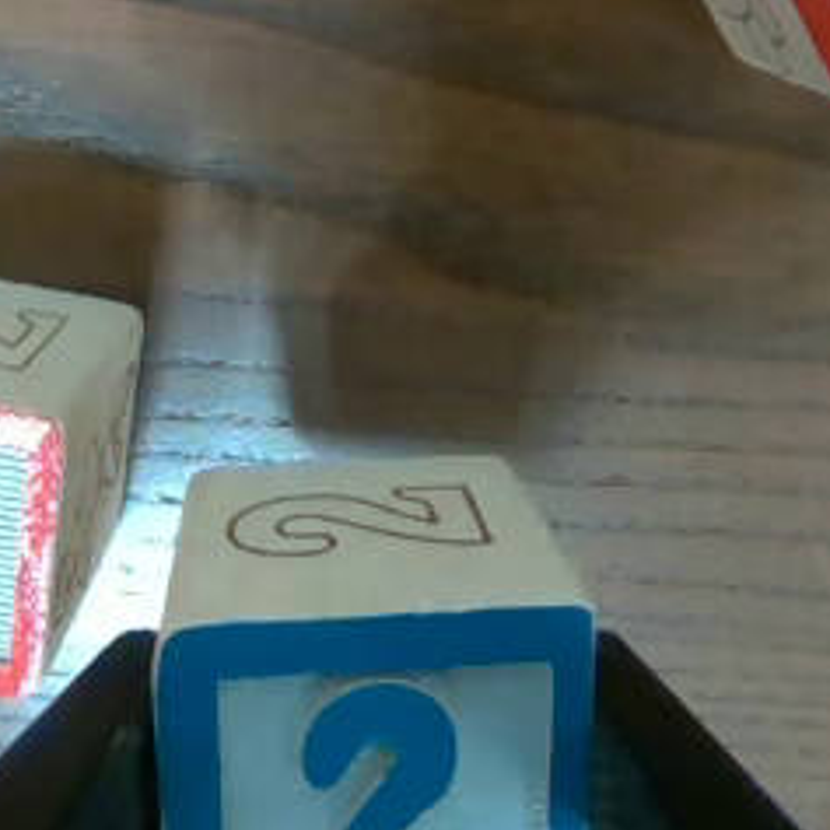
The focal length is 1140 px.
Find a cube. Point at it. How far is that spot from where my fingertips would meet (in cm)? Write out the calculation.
Where the fingertips would meet: at (347, 694), depth ≈ 9.5 cm
Cube: at (376, 642), depth ≈ 7.5 cm
Forward = object depth - fingertip depth = 7.5 - 9.5 = -2.0 cm
Right of the fingertips ≈ 0.2 cm
Down from the fingertips ≈ -1.0 cm
Straight-line distance = √(forward² + right² + down²) = √((-2.0)² + 0.2² + (-1.0)²) = 2.2 cm
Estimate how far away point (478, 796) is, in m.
0.077
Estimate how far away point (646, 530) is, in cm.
13.1
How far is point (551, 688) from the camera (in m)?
0.077
